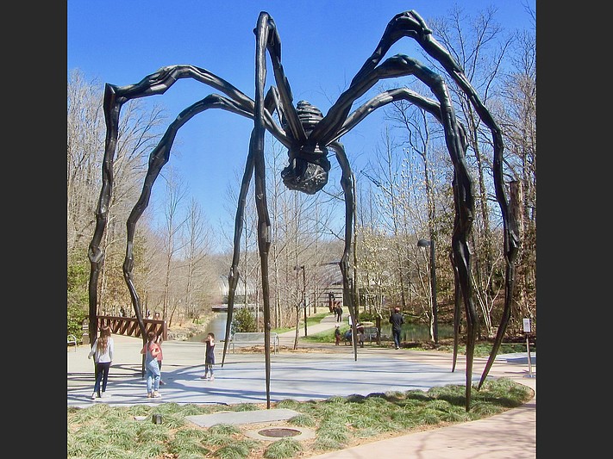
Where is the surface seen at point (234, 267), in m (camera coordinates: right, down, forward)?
(-0.94, 0.50, 7.22)

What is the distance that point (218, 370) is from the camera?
1017 cm

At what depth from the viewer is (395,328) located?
15780mm

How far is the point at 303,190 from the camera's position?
685 cm

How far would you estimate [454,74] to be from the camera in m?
5.47

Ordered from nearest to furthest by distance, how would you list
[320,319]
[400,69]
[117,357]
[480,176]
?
1. [400,69]
2. [117,357]
3. [480,176]
4. [320,319]

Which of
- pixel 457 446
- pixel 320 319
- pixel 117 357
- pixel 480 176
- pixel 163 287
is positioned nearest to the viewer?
pixel 457 446

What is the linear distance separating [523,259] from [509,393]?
485 inches

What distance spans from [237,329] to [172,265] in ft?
50.9

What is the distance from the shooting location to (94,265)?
499 centimetres

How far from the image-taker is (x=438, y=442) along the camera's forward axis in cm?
493

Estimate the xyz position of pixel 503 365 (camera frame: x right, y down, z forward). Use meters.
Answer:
(3.94, 2.72, 11.03)

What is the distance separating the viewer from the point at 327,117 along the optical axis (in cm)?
614

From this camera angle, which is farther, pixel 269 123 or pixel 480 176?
pixel 480 176

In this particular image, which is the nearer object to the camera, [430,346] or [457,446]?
[457,446]

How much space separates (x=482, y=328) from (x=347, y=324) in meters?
11.1

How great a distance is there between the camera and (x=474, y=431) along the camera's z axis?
5.33m

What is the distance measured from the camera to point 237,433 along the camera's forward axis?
17.0 feet

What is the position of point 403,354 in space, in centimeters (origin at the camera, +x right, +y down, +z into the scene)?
(244, 313, 1382)

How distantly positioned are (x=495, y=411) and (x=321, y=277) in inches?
970

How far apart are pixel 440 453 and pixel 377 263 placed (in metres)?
20.7

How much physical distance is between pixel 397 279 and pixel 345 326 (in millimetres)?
3601

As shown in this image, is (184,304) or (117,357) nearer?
(117,357)
